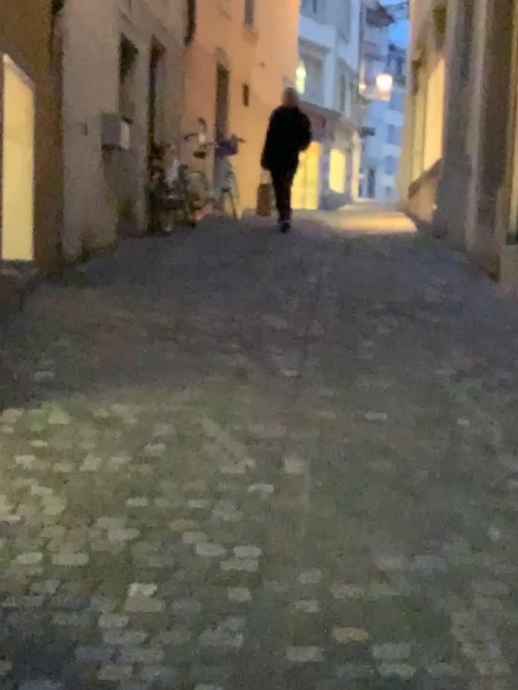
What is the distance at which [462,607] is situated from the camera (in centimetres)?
293

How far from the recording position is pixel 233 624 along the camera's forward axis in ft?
9.31

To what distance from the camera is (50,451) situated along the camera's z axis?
4310 millimetres

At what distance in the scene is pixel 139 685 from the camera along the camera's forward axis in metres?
2.51

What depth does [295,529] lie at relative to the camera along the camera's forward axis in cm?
353

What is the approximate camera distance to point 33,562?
10.5ft

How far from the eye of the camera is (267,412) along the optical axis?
4908 millimetres

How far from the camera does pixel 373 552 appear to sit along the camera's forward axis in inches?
132
